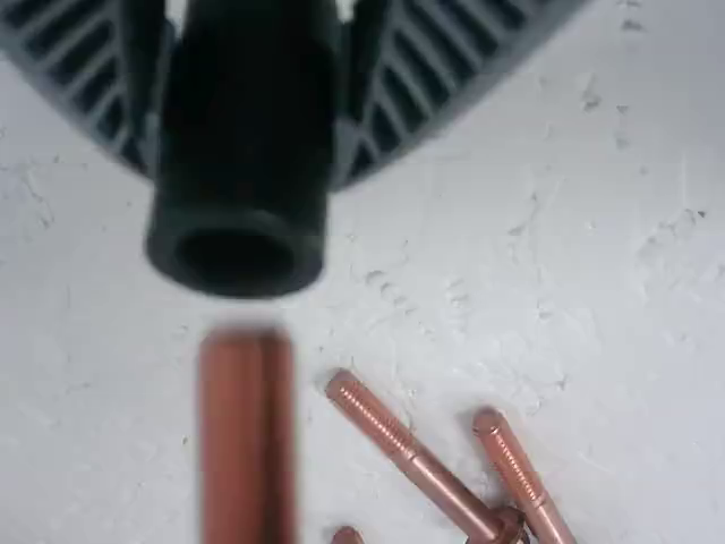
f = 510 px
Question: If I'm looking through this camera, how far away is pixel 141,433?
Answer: 205 millimeters.

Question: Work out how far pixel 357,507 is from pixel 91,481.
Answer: 106 millimeters.

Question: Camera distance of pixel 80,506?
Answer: 203 millimeters.

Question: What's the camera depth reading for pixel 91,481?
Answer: 204 millimeters.

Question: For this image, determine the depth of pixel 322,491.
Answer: 200 millimeters.

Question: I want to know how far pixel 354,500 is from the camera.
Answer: 199 millimeters.

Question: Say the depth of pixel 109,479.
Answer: 204 millimeters.

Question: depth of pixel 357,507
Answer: 198 millimeters.

